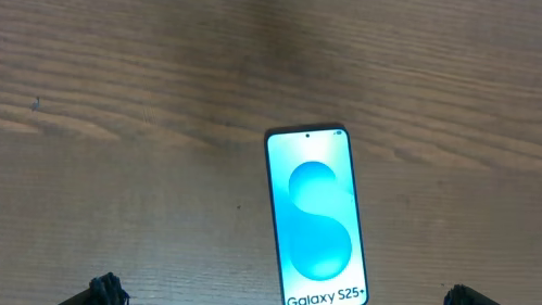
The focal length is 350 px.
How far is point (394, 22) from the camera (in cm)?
34.0
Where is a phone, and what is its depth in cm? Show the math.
Location: (323, 280)
Endpoints: (274, 224), (357, 214)
Size in pixels = √((357 - 274)² + (224 - 214)²) = 84 px
Real size ≈ 7.3 cm
Distance from the camera = focal length × real size / size in pixels = 350 × 7.3 / 84 = 30.4 cm
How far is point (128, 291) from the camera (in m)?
0.28
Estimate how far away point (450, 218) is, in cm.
33.4
